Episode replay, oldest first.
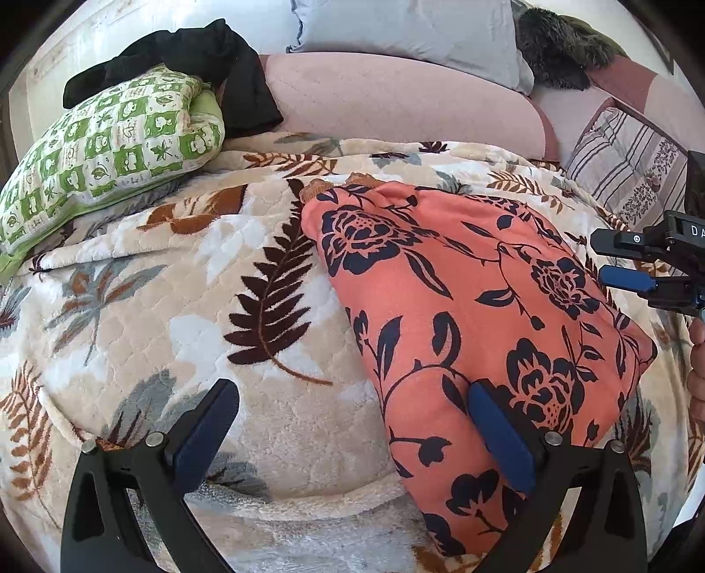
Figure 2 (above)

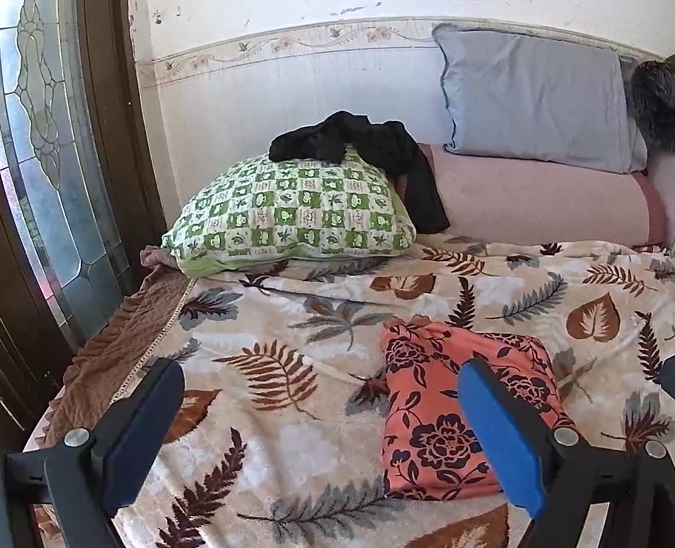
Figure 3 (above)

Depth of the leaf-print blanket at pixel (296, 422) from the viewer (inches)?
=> 16.9
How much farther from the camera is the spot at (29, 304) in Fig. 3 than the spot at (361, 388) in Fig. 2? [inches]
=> 20.2
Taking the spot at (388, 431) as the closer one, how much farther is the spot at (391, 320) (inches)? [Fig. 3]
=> 7.9
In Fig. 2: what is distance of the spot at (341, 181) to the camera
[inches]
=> 11.4
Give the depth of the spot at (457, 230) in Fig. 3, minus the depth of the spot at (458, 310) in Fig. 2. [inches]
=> 27.1
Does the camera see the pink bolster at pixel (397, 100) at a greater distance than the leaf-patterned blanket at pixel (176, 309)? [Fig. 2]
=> Yes
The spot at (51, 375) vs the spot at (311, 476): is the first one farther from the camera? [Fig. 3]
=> Yes
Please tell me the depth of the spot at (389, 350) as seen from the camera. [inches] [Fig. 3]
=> 19.3
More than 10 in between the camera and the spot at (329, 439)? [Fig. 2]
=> No
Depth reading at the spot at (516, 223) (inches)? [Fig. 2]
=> 8.3
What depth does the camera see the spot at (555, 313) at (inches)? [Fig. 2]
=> 5.8
